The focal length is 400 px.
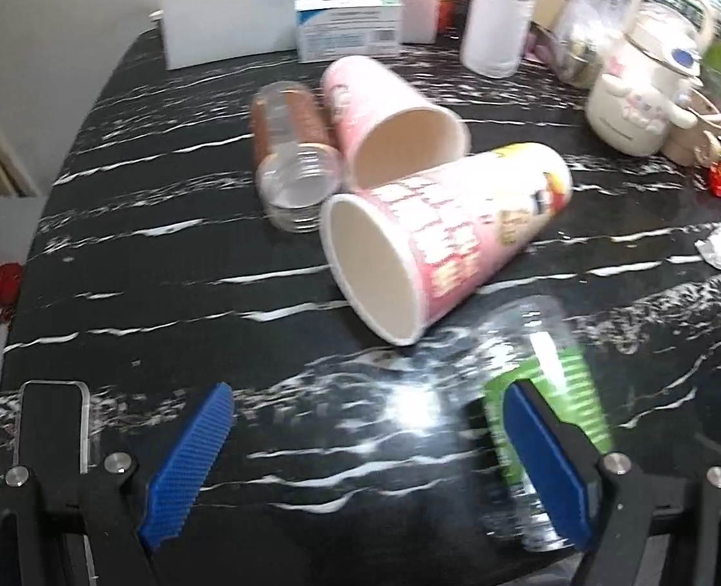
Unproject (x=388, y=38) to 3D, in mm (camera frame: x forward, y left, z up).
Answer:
(395, -32, 298)

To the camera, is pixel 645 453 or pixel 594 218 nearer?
pixel 645 453

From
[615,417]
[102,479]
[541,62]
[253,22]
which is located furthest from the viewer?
[541,62]

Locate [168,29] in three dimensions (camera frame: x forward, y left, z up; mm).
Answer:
(374, 247, 329)

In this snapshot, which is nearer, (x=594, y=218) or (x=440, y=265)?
(x=440, y=265)

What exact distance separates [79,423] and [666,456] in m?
0.40

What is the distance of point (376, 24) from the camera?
1.235ft

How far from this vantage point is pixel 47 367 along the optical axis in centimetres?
22.5

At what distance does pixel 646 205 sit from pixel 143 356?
1.480ft

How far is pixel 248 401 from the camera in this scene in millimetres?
223

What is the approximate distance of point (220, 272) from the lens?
0.27 meters

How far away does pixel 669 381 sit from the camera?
8.76 inches

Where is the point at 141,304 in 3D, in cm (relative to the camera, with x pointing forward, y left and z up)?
(25.3, 15.7, -1.0)

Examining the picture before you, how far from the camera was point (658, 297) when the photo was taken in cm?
25.7

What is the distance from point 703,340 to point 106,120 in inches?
25.92

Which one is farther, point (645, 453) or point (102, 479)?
point (645, 453)

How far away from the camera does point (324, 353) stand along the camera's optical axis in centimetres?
24.0

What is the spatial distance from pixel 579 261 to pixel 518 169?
0.336 feet

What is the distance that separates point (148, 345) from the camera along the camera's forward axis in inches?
9.39

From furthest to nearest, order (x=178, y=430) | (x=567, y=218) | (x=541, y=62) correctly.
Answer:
(x=541, y=62), (x=567, y=218), (x=178, y=430)

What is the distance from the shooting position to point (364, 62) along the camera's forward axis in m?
0.30

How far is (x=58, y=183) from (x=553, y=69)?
613mm

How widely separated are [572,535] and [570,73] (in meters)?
0.51
